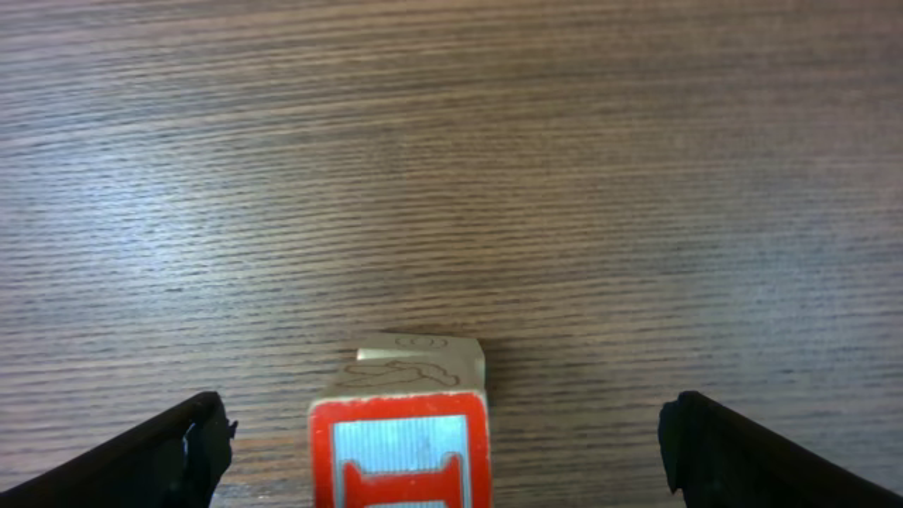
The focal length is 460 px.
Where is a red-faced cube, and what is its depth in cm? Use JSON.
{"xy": [400, 418], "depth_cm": 7.6}
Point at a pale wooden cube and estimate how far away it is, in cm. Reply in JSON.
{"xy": [384, 350], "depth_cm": 10.7}
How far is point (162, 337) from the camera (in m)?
0.137
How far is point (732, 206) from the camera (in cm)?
14.2
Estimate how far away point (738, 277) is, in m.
0.141
